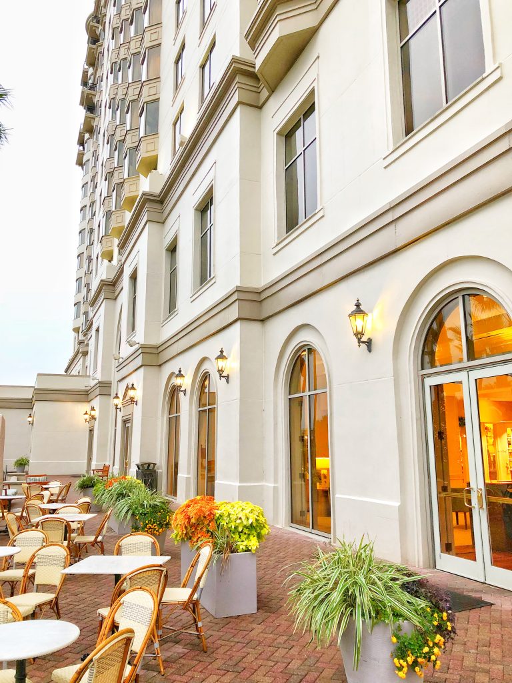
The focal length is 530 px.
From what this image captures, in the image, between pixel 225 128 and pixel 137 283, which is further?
pixel 137 283

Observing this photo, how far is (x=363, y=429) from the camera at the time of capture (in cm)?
848

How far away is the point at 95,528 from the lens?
12.1 m

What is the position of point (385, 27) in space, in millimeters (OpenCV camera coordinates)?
(2104, -5100, 8602)

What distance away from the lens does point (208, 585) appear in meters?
6.05

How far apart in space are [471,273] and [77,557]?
7730 millimetres

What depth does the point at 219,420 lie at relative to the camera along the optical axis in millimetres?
13195

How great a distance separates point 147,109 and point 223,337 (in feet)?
46.4

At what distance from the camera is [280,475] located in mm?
11406

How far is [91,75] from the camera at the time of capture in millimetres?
50031

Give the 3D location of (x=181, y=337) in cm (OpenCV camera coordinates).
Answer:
(-239, -12, 1702)

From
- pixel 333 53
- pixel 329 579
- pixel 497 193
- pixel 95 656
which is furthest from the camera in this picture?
pixel 333 53

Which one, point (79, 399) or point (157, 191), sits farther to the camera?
point (79, 399)

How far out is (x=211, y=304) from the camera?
1441 cm

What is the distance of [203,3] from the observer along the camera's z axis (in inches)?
699

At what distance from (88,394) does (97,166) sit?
795 inches

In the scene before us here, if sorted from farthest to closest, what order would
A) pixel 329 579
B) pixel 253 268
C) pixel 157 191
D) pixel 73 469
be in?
pixel 73 469 > pixel 157 191 > pixel 253 268 > pixel 329 579

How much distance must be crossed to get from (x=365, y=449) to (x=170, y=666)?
4.66 m

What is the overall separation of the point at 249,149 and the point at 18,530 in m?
9.87

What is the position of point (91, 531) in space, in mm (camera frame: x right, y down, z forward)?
(-3579, 4145, 11547)

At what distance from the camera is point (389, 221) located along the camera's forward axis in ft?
26.8

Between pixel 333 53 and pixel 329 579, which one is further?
pixel 333 53

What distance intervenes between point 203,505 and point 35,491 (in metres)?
10.4
